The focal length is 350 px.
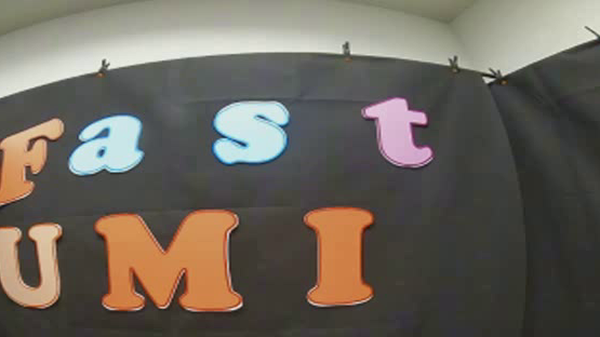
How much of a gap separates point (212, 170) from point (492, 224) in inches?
33.42

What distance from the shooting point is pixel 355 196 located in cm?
95.0

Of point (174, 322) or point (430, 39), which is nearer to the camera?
point (174, 322)

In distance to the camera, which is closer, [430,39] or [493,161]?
[493,161]

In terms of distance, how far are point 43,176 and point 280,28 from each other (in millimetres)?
1259

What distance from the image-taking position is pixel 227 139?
967 millimetres

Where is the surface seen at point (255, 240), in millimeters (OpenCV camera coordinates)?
(-113, 206, 874)

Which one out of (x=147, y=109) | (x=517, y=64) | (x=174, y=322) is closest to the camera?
(x=174, y=322)

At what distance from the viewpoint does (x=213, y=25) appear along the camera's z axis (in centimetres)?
157.5

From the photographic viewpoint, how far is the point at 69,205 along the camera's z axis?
85.0cm

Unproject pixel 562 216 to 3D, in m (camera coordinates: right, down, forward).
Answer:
(0.808, 0.105, 0.877)

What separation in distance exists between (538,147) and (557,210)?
0.249m

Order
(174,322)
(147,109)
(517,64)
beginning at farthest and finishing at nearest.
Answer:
(517,64) > (147,109) > (174,322)

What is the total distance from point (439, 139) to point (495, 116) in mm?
297

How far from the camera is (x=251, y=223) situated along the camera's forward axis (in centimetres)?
88.8

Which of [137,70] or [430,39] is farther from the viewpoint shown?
[430,39]

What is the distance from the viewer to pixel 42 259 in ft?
2.576

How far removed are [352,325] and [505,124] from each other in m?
0.969

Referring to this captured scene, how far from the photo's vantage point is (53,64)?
54.89 inches

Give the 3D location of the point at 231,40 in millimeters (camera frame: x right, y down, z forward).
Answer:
(-308, -707, 1549)

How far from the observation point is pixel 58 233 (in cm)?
81.9

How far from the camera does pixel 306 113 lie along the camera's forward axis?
3.347 ft

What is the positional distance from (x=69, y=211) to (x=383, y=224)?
2.880 feet
